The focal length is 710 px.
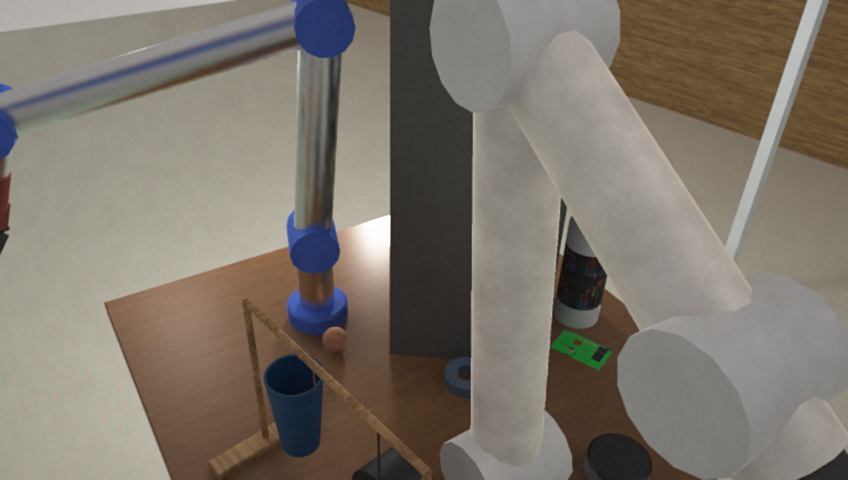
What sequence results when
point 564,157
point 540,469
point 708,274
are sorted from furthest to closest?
1. point 540,469
2. point 564,157
3. point 708,274

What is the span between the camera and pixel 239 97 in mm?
3907

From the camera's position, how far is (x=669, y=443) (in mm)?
492

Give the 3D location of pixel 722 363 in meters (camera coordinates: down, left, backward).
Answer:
(0.076, -0.183, -0.436)

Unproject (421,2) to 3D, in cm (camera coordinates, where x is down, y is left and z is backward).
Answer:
(-27.2, 0.3, -81.4)

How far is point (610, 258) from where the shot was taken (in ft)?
1.693

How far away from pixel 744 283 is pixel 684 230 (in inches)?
2.20

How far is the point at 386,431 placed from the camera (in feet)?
2.241

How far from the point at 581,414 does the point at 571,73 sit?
25.50 inches

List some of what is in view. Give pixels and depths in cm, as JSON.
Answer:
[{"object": "can", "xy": [617, 459], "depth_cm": 93.7}, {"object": "cup", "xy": [295, 409], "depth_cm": 78.3}]

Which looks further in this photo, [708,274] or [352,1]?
[352,1]

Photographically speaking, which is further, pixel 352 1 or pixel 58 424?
pixel 352 1

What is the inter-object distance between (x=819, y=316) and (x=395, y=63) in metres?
0.551

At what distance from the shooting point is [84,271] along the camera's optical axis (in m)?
2.612

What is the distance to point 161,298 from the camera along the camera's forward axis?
123.0cm

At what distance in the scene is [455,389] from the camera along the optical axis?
1059 mm

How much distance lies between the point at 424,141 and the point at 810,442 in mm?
582

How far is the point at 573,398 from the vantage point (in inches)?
42.08
